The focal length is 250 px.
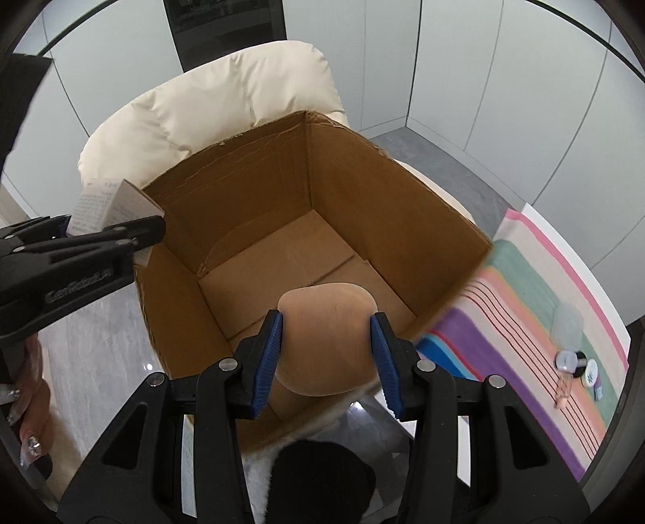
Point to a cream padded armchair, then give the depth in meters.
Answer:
[226,105], 0.365 meters

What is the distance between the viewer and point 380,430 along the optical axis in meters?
0.666

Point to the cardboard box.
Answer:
[282,194]

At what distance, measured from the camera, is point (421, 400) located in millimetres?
61

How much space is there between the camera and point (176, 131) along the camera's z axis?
0.337m

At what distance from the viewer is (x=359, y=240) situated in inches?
15.74

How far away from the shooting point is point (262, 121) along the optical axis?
0.419 meters

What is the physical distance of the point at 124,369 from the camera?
70.3cm

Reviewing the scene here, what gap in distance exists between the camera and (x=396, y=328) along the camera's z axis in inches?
14.40

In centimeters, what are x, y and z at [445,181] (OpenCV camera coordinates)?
(60.9, -37.1, 110.6)

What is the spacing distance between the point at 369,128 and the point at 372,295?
3.778ft

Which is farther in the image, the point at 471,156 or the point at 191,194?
the point at 471,156

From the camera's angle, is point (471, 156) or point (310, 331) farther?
point (471, 156)

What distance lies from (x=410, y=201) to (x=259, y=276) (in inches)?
10.90

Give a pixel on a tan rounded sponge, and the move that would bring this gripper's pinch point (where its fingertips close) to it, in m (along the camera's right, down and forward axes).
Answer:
(327, 339), offset (0.000, 0.002, -0.019)

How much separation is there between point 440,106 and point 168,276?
142.0cm

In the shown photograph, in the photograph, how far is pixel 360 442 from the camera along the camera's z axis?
2.120 ft

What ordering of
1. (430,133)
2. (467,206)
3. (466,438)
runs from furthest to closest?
(430,133)
(467,206)
(466,438)

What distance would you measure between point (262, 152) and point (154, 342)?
280mm

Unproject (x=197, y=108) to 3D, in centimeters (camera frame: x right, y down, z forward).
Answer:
(-22.0, -25.6, 33.8)

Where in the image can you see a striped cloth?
(536, 323)
